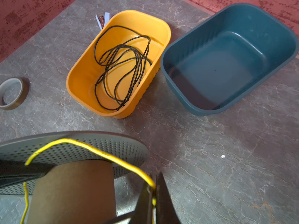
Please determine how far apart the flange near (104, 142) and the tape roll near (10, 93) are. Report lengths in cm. 45.3 centimeters.
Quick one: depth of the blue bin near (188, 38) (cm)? 27.3 centimeters.
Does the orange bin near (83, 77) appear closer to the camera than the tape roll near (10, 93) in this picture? Yes.
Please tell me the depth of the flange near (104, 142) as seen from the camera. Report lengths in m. 0.130 meters.
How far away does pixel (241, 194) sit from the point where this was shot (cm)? 23.1 centimeters.
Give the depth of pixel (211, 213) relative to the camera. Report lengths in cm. 23.0 centimeters.
